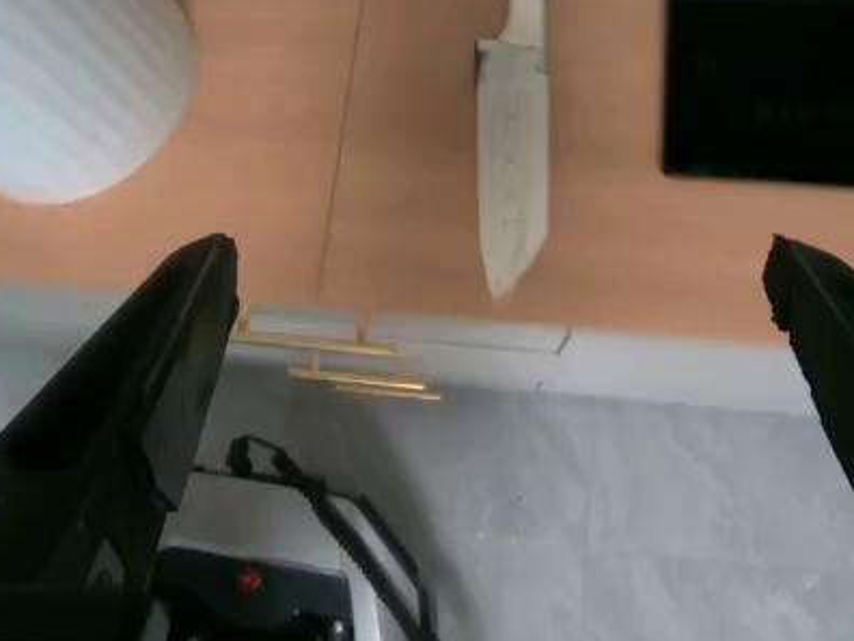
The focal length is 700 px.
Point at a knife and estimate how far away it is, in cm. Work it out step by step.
Position in the image: (510, 147)
Endpoints: (477, 93), (549, 92)
Size in the image = √((549 − 477)² + (93 − 92)²) = 72 px
True size ≈ 4.3 cm
Depth = focal length × true size / size in the image = 700 × 4.3 / 72 = 41.8 cm
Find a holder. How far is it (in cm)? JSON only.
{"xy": [5, 61], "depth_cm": 32.3}
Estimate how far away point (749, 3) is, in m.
0.44
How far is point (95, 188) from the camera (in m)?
0.43
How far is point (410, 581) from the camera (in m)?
1.07
